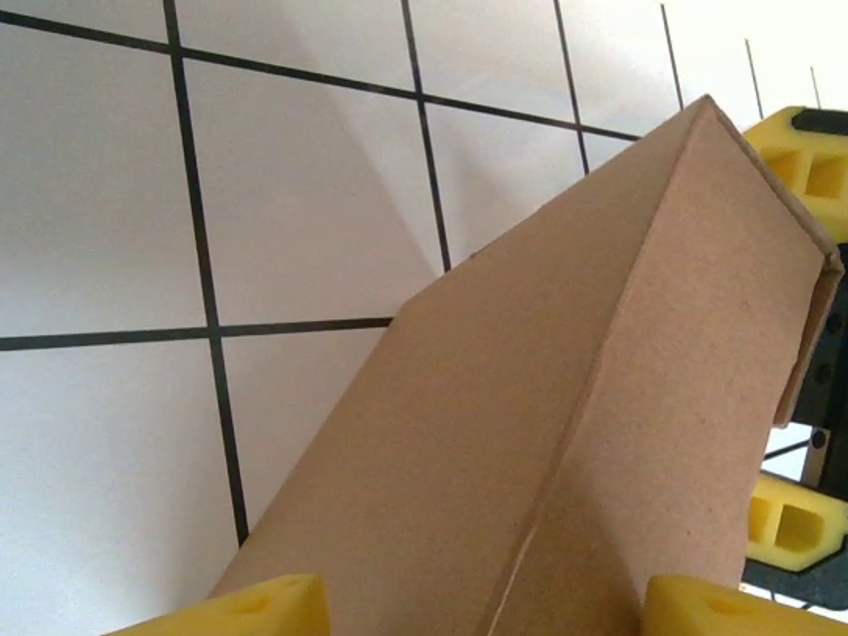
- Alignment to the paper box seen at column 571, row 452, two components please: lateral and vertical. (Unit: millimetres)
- right 13 mm, up 23 mm
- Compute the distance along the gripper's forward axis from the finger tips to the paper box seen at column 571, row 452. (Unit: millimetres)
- around 7 mm
